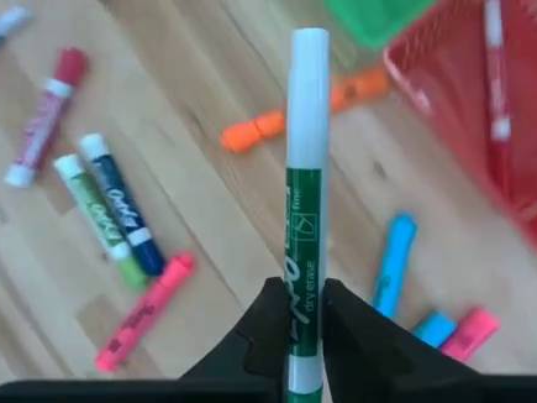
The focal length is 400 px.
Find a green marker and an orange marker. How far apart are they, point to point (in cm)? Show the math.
Green marker: at (82, 186), depth ~ 31.2 cm
Orange marker: at (367, 85), depth ~ 27.0 cm
Gap across the image ~ 22.2 cm
Depth gap = 31.2 - 27.0 = 4.2 cm
Straight-line distance = sqrt(gap across the image**2 + depth gap**2) = sqrt(22.2**2 + 4.2**2) = 22.6 cm
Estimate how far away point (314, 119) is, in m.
0.089
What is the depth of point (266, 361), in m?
0.063
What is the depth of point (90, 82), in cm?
32.0
